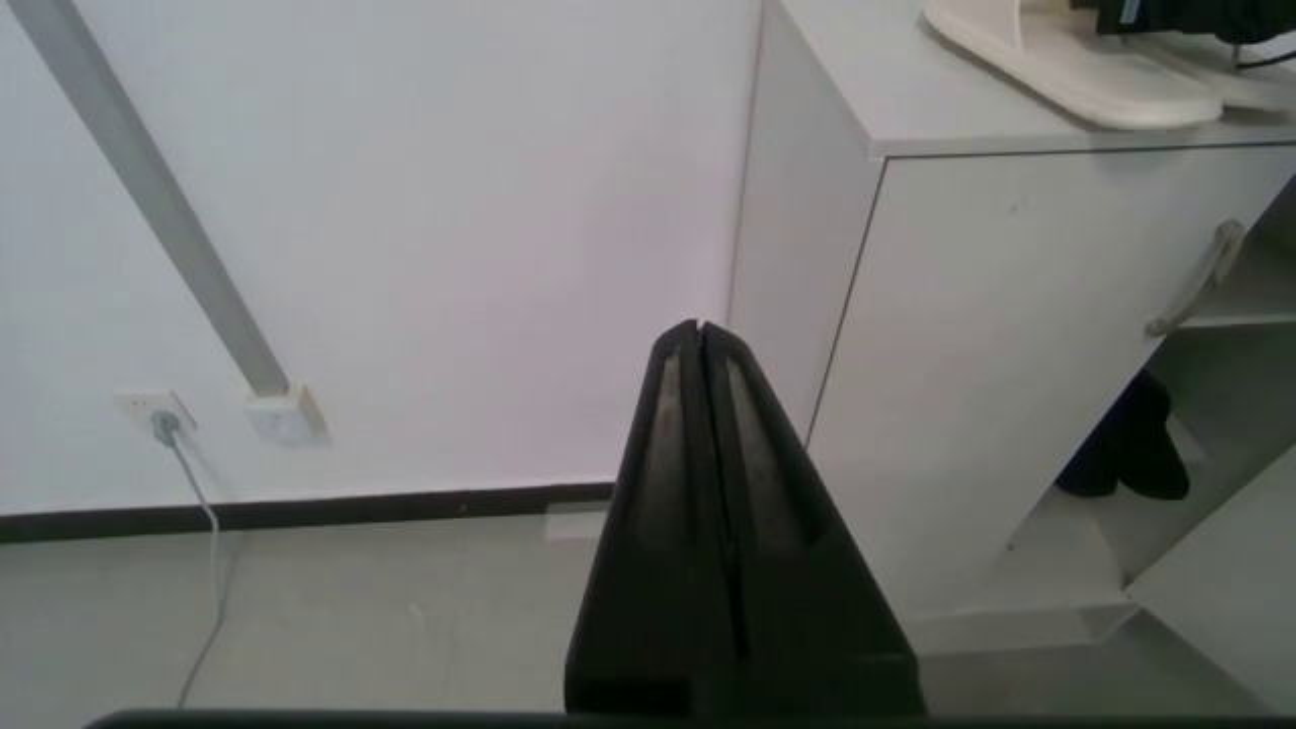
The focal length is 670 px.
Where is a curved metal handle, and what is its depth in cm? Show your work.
Position in the image: (1230, 233)
Edges: (1162, 334), (1242, 225)
Size in the image = √((1242 − 1162)² + (334 − 225)²) = 135 px
Physical size ≈ 8.1 cm
Distance from the camera = focal length × physical size ÷ size in the image = 670 × 8.1 ÷ 135 = 40.2 cm
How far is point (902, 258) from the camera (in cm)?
37.6
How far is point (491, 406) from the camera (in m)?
0.873
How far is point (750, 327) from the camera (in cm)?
65.9
